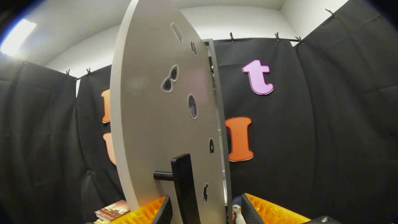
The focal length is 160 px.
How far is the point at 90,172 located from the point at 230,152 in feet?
3.532

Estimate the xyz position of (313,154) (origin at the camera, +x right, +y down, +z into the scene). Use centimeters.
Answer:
(77.6, 30.2, 81.4)

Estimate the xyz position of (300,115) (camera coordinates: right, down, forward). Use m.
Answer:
(0.657, 0.004, 0.873)

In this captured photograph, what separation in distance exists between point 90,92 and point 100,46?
2.526ft

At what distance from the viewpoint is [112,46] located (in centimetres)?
133.3

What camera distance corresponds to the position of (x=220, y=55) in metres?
1.033

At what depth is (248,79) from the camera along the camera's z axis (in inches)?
38.38

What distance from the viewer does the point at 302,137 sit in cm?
85.4

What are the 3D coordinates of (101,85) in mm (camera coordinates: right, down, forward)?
(-788, -275, 1082)

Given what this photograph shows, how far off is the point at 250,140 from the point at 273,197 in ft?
1.661

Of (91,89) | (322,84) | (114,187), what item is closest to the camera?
(322,84)

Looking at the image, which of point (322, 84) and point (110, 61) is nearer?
point (322, 84)

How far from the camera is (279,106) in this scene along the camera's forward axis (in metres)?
0.913

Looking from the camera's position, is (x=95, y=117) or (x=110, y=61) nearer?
(x=95, y=117)

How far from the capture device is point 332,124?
0.710 metres

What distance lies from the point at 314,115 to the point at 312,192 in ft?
2.156

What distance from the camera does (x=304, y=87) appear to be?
88.1 cm

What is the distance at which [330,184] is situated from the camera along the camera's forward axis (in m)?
0.646

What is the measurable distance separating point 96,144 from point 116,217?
2.152 ft

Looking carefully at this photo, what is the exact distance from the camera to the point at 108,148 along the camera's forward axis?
96.2 centimetres

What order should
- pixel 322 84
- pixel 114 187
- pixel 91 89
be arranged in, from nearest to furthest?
pixel 322 84, pixel 114 187, pixel 91 89

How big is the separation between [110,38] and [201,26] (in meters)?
1.028

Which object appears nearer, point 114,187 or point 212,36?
point 114,187
